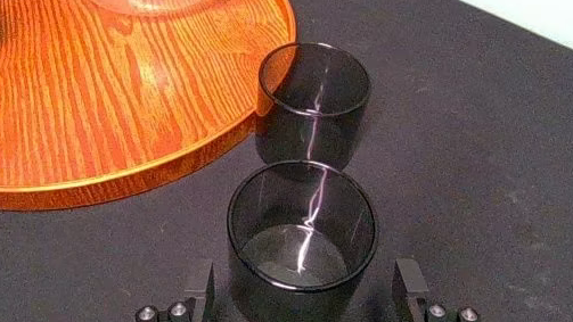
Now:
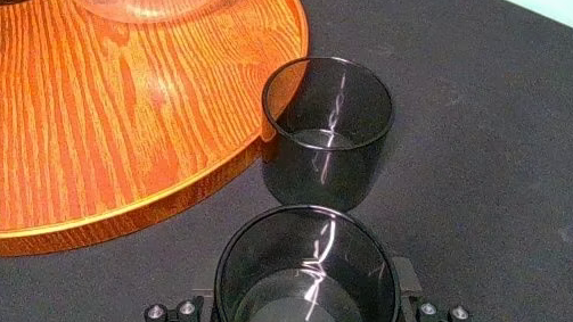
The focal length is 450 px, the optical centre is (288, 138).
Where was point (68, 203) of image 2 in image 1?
[84, 165]
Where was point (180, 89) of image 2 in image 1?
[181, 73]
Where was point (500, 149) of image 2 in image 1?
[462, 128]
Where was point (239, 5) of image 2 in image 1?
[233, 2]
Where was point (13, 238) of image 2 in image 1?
[36, 192]
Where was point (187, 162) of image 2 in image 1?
[189, 133]
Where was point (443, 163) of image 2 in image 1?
[413, 138]
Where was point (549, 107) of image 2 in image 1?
[505, 95]
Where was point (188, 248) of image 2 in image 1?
[192, 205]
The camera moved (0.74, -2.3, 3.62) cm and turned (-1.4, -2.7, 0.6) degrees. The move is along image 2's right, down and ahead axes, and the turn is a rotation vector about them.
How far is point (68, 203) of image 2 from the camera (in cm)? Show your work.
Same point in image 1: (84, 165)
Lens distortion: small
With the camera's turn undone = (84, 165) rotated by (1.4, 2.7, -0.6) degrees = (110, 156)
Shift in y = 156 − 203 = -47 px
Pixels from centre = 156 − 138 = 18 px
Depth = (focal length × move down − pixels from centre × move ahead) ÷ shift = (450 × (-2.3) − 18 × 3.62) ÷ (-47) = (-1035 − 65.16) ÷ (-47) = -1100.16 ÷ (-47) = 23.4 cm
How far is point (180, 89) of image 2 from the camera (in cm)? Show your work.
Same point in image 1: (181, 73)
Lens distortion: small
With the camera's turn undone = (181, 73) rotated by (1.4, 2.7, -0.6) degrees = (202, 63)
Shift in y = 63 − 89 = -26 px
Pixels from centre = 63 − 138 = -75 px
Depth = (focal length × move down − pixels from centre × move ahead) ÷ shift = (450 × (-2.3) − (-75) × 3.62) ÷ (-26) = (-1035 − (-271.5)) ÷ (-26) = -763.5 ÷ (-26) = 29.4 cm
